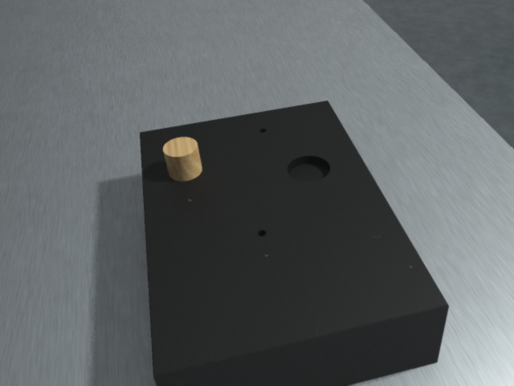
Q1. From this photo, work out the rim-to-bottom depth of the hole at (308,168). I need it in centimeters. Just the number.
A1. 0.6

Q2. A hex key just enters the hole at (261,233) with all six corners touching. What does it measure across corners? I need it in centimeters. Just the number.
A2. 0.4

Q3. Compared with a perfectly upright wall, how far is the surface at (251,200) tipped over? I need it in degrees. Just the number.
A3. 90

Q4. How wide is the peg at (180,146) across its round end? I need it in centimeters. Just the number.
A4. 1.9

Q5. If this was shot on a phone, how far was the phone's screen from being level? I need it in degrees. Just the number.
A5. 51

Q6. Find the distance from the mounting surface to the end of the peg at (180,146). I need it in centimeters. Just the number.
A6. 1.7

